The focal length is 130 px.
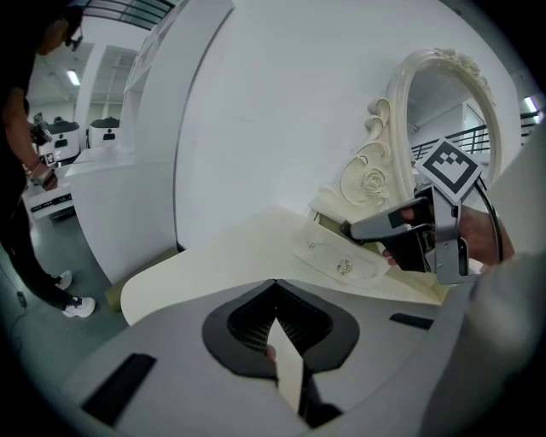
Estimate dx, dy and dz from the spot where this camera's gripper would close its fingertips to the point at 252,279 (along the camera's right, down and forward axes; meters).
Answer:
(-0.038, 0.031, 0.054)

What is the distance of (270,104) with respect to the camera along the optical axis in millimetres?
356

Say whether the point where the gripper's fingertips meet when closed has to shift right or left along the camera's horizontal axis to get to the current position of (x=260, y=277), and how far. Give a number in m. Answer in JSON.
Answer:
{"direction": "left", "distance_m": 0.027}

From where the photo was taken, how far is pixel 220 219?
59.3cm

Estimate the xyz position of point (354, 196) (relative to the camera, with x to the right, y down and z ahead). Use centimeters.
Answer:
(21.5, -5.7, 31.1)

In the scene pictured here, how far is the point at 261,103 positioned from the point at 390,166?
1.480ft

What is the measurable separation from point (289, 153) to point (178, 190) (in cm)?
70.8

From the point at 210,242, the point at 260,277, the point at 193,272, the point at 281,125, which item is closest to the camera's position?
the point at 193,272

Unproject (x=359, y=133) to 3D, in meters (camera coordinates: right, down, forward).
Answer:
(0.241, -0.239, 0.287)

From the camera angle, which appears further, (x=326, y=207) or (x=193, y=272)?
(x=326, y=207)

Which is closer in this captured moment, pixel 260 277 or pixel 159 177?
pixel 260 277

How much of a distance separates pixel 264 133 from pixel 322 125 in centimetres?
19.3

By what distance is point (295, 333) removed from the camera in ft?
0.252

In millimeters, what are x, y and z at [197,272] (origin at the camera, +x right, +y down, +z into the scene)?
(-98, 70, 143)

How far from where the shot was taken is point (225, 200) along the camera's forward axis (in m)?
0.545

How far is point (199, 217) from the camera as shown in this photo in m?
0.660

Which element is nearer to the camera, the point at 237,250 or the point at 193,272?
the point at 193,272

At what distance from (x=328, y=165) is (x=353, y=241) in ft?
0.853

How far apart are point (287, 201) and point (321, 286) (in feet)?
0.992

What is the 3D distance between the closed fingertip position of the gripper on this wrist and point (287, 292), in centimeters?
2.5

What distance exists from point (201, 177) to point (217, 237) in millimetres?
498

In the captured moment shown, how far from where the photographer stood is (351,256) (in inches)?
7.12

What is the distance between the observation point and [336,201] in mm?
331

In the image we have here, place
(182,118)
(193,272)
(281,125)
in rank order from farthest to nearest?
(182,118) > (281,125) > (193,272)

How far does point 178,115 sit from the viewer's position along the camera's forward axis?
489 millimetres

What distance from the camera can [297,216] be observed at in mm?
403

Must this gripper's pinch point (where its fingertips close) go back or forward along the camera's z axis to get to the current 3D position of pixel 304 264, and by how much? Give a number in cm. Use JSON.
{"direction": "forward", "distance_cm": 10.9}
